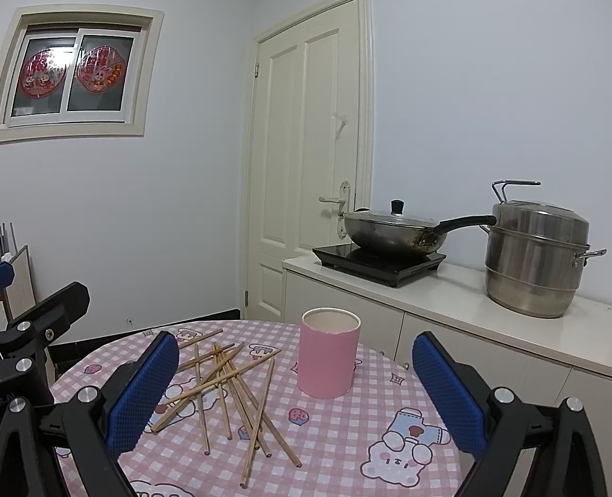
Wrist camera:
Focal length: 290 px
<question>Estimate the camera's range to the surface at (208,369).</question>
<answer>0.410 m</answer>
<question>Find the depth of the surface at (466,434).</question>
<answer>0.062 m</answer>
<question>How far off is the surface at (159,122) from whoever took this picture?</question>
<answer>1.427 m</answer>
